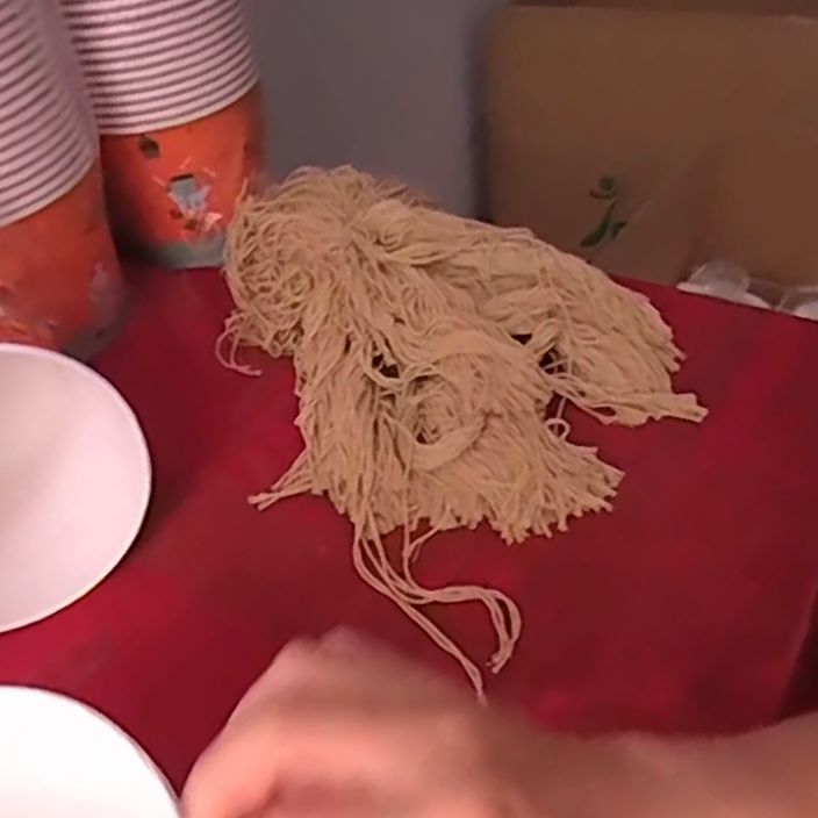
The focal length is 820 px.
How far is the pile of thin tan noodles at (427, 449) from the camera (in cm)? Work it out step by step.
Opposite edges: (238, 208), (611, 507)
Real size ≈ 31.2 cm
Size in pixels = √((611 - 238)² + (507 - 208)²) = 478 px
Distance from the camera = focal length · real size / size in pixels = 820 · 31.2 / 478 = 53.5 cm
